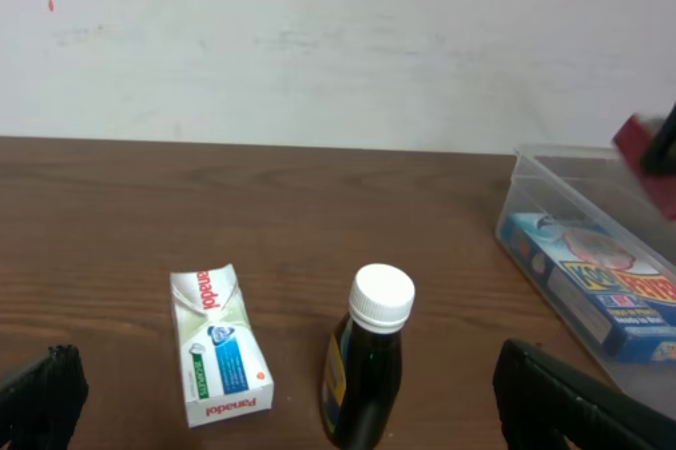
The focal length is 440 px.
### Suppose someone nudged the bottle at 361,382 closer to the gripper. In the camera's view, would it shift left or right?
Left

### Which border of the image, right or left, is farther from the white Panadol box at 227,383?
Right

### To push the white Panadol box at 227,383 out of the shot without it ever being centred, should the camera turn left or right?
Right

